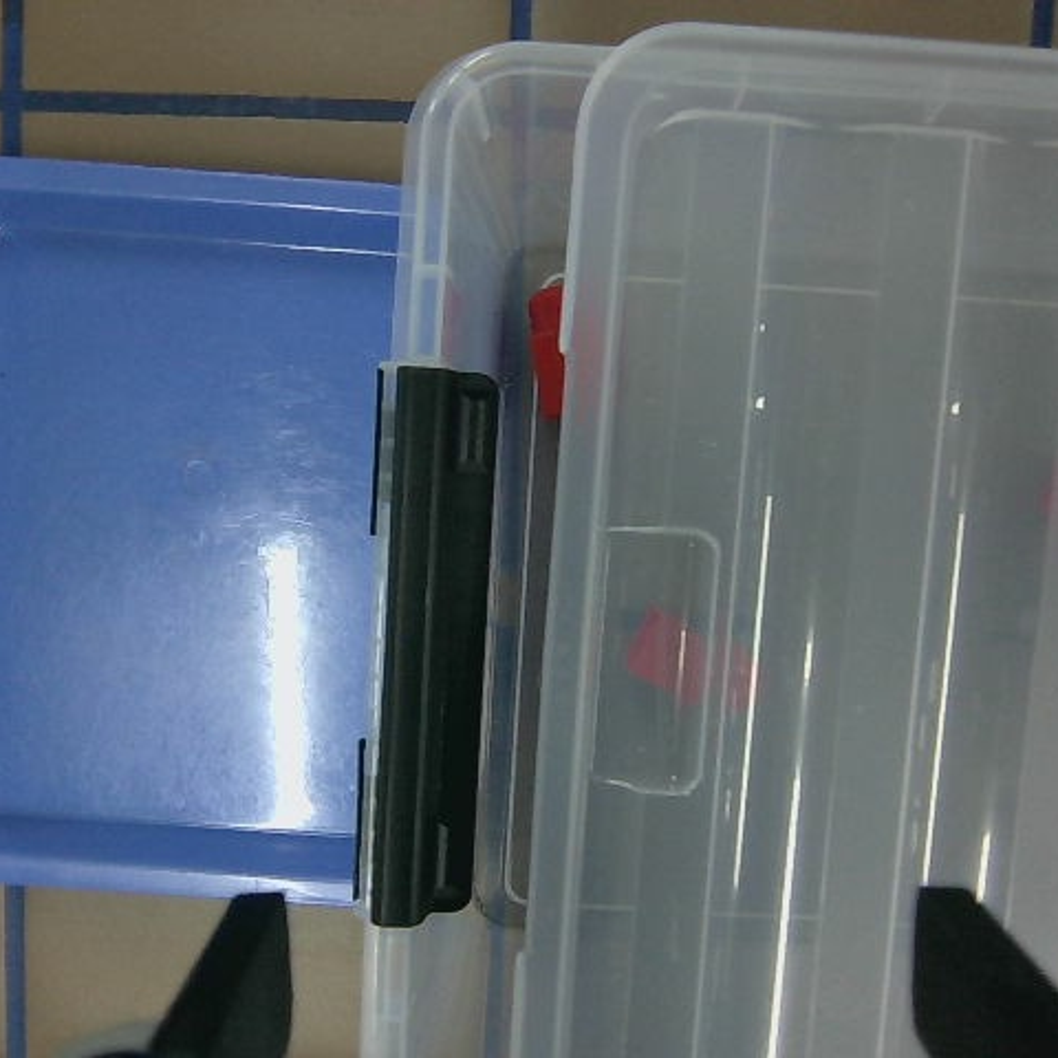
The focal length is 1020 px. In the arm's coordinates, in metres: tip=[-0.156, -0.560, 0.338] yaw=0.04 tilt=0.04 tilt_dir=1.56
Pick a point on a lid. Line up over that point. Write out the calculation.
Lid: pixel (137, 351)
Where the gripper would land: (553, 604)
Offset right in the image ≈ -0.197 m
Offset up in the image ≈ 0.124 m
Image right, in the arm's axes = (cos(yaw), sin(yaw)) = (cos(0.04), sin(0.04)) = (0.999, 0.040)
Image up, in the arm's axes = (-sin(yaw), cos(yaw)) = (-0.040, 0.999)
Move = offset right × image right + offset up × image up = -0.197 × (0.999, 0.040) + 0.124 × (-0.040, 0.999) = (-0.202, 0.116) m
New position = tip + move = (-0.156, -0.560) + (-0.202, 0.116) = (-0.358, -0.444) m
Length of the move = √((-0.202)² + 0.116²) = 0.233 m
Lined up already (within 0.02 m)? 0.233 ≥ 0.02, so no
